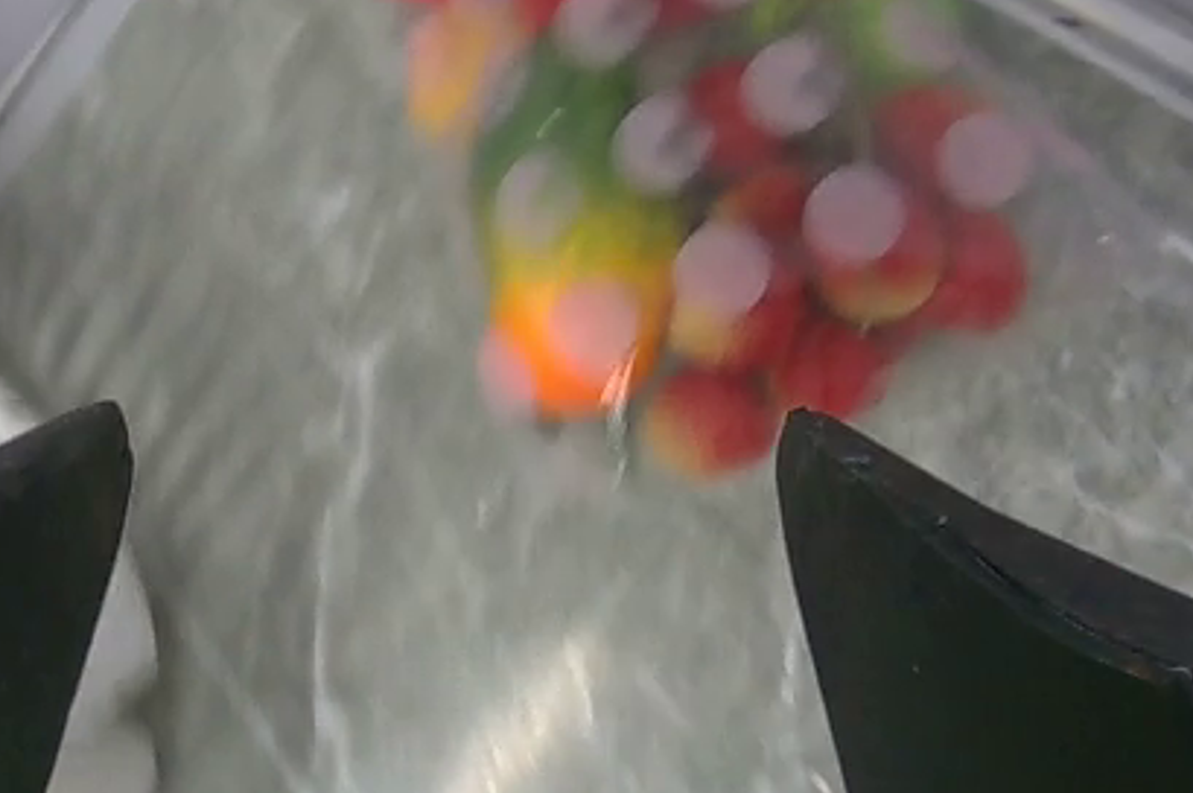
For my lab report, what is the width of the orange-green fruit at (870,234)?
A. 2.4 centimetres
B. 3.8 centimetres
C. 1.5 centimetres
B. 3.8 centimetres
